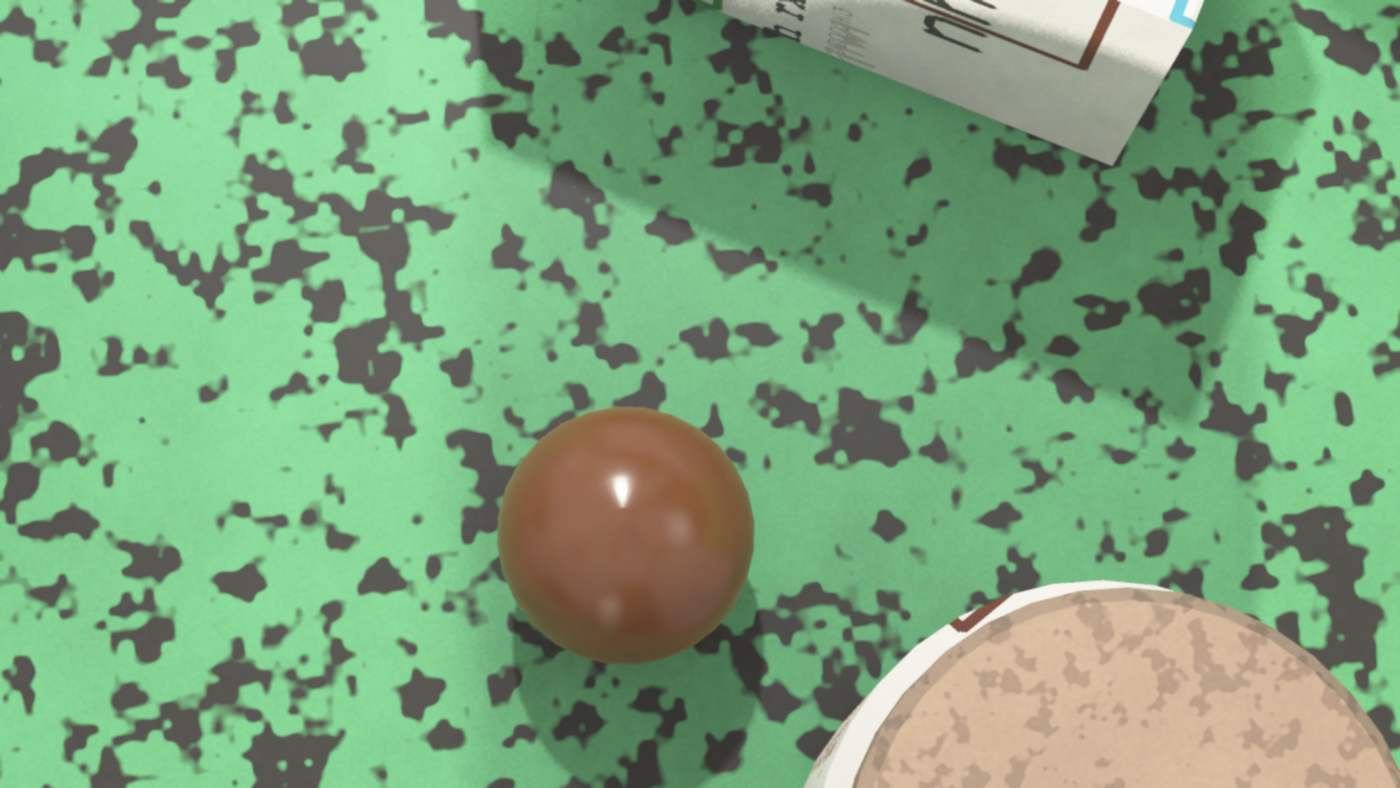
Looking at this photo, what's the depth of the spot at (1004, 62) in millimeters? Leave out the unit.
404

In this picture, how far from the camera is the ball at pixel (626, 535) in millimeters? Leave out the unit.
372

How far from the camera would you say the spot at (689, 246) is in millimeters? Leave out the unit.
426

